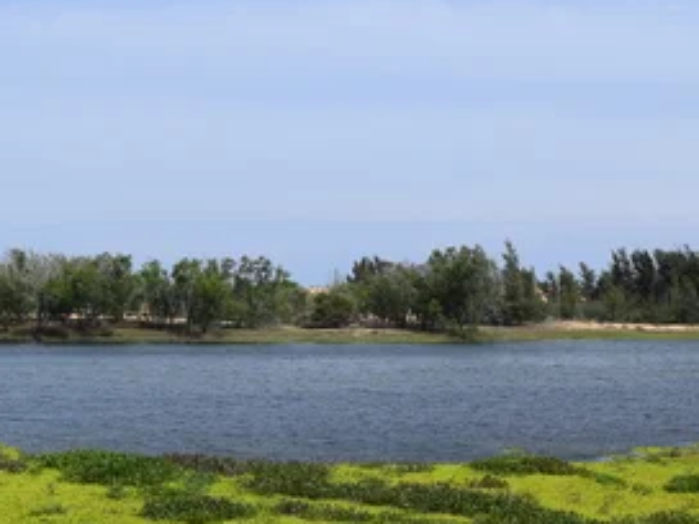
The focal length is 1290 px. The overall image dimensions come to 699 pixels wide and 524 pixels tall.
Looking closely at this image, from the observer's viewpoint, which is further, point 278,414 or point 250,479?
point 278,414

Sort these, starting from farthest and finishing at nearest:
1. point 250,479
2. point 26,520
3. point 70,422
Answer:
point 70,422, point 250,479, point 26,520

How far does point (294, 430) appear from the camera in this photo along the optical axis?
57.2 metres

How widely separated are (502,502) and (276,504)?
5.84 m

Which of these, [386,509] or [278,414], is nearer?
[386,509]

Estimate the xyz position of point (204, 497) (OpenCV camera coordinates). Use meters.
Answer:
(-3.78, 6.11, 33.61)

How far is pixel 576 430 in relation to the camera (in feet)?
198

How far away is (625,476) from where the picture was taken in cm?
4147

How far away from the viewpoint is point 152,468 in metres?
38.3

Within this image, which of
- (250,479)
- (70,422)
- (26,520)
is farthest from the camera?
(70,422)

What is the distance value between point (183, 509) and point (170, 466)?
8.12 m

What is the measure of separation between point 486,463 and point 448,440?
1198cm

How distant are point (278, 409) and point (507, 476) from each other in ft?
94.4

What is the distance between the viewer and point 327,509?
3239 cm

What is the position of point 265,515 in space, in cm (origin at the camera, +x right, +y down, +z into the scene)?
(-206, 620, 3182)

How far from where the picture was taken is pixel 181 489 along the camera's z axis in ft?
117

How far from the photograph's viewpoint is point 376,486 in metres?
36.5

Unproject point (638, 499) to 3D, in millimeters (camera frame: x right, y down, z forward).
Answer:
(7923, 6533, 36288)

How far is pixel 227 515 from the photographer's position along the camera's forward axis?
1228 inches

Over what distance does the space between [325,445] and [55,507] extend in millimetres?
20626

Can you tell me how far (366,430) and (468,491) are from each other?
22.8 m

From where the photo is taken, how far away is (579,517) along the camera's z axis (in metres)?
31.9

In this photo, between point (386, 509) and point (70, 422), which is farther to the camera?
point (70, 422)
